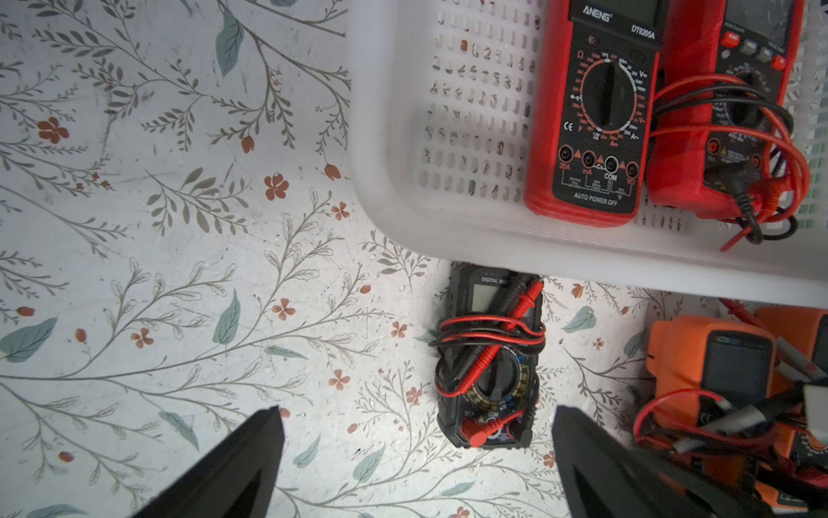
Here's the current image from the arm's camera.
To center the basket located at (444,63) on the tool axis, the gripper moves 2.3 centimeters to the right and 11.2 centimeters up.
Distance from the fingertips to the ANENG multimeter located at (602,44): 25.7 centimeters.
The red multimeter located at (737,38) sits 20.0 centimeters from the camera.
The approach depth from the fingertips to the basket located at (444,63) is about 19.2 centimeters.
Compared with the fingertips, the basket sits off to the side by 2.3 centimeters to the right.
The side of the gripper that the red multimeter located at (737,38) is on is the right.
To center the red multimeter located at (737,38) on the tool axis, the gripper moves 22.3 centimeters to the right and 12.5 centimeters up.
